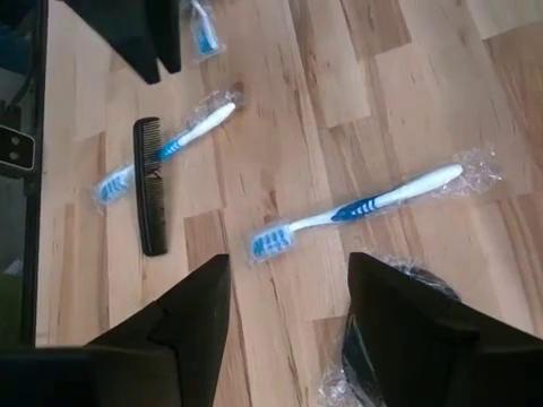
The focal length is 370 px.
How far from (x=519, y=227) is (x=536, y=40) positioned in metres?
0.134

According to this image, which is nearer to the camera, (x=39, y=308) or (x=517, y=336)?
(x=517, y=336)

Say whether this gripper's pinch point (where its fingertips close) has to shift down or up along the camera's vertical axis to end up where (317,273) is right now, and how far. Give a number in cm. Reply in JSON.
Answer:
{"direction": "down", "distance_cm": 3.3}

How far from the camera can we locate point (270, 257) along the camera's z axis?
28.8 cm

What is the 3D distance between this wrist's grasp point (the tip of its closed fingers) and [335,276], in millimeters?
167

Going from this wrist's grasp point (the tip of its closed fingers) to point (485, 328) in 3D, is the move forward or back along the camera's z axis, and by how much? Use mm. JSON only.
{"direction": "back", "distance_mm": 46}

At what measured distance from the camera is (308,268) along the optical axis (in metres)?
0.276

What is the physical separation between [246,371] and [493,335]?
0.243 m

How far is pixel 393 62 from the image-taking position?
0.955 feet

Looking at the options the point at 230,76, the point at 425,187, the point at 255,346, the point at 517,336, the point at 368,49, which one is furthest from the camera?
the point at 230,76

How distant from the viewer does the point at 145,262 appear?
0.329m

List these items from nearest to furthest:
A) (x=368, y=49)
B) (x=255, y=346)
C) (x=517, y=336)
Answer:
(x=517, y=336) → (x=255, y=346) → (x=368, y=49)

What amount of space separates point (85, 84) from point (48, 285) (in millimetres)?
228

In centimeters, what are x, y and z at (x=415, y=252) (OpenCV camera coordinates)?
(9.8, 3.4, 25.3)

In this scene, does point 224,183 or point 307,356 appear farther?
point 224,183

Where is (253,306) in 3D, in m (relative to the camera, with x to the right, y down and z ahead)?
(-0.014, 0.080, 0.284)

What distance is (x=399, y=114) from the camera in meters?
0.279

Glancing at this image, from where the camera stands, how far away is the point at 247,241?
11.76 inches

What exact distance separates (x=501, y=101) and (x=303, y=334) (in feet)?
0.703

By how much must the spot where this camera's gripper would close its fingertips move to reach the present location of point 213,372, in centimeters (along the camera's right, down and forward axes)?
(-2.0, 2.0, -2.7)

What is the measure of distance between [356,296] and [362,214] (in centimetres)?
17.4

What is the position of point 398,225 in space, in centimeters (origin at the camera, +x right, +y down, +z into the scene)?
(8.9, 1.6, 26.1)

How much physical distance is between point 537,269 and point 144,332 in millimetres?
248

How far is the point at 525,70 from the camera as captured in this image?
25.6cm

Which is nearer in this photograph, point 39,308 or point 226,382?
point 226,382

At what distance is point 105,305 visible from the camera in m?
0.332

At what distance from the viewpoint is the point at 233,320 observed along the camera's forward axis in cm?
28.7
